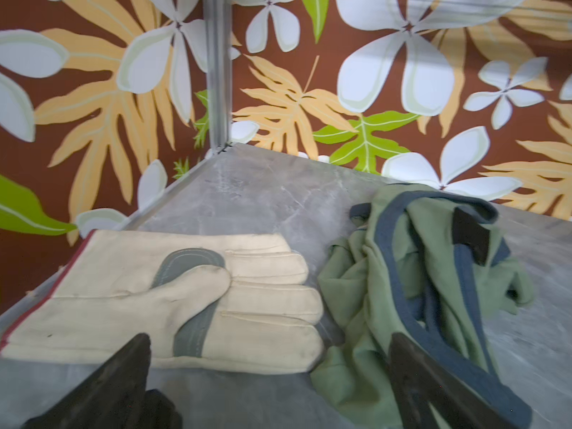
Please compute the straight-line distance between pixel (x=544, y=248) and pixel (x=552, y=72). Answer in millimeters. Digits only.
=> 239
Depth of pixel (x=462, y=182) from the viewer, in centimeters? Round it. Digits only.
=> 49
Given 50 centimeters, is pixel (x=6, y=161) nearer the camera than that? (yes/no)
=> yes
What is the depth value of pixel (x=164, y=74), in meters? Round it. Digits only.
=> 0.36
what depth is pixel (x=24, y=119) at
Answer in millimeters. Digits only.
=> 204
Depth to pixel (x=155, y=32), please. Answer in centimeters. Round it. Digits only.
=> 32
